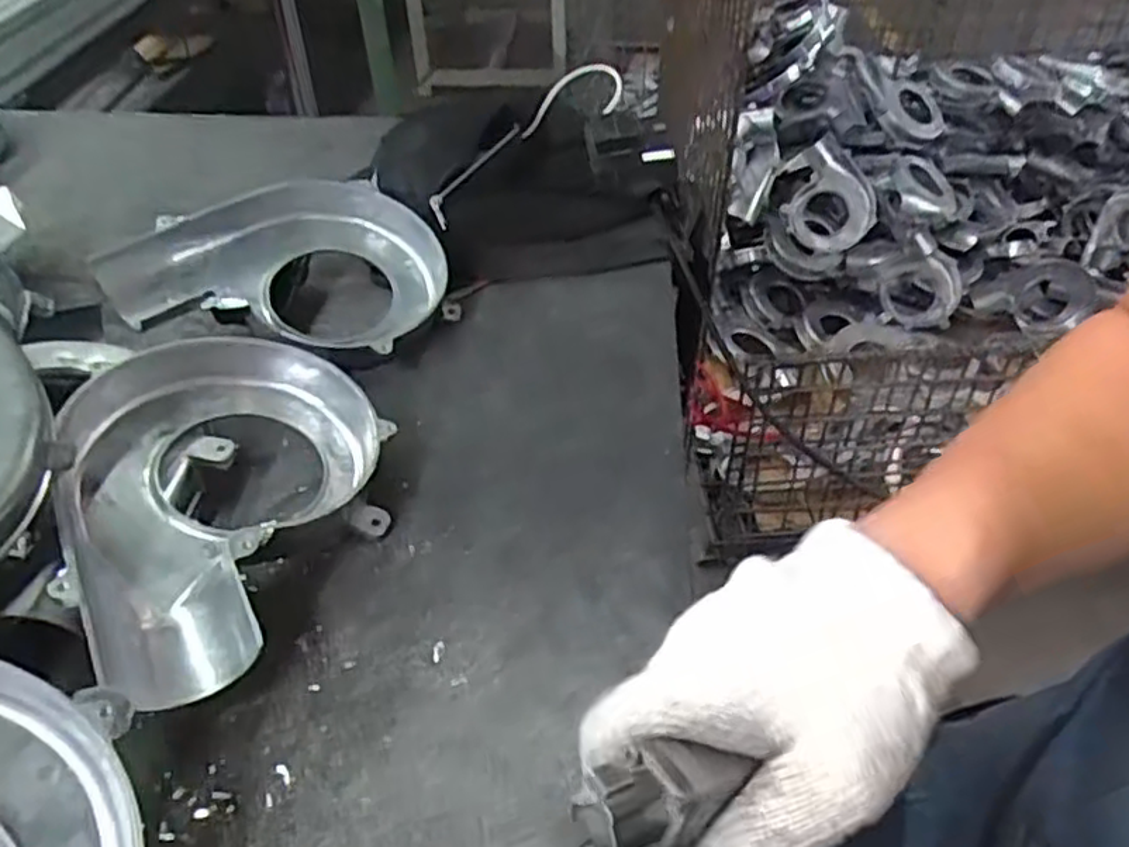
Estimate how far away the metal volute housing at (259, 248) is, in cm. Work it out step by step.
Edge pixels: (93, 259), (447, 286)
Actual size: about 24.1 cm
Size in pixels = sqrt((447 - 93)^2 + (286 - 259)^2) = 355 px
Focal length: about 840 px
Depth = focal length * actual size / size in pixels = 840 * 24.1 / 355 = 57.0 cm
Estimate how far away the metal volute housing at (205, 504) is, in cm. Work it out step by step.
Edge pixels: (210, 336), (210, 697)
Actual size: about 18.0 cm
Size in pixels = 697 - 336 = 361 px
Depth = focal length * actual size / size in pixels = 840 * 18.0 / 361 = 41.9 cm
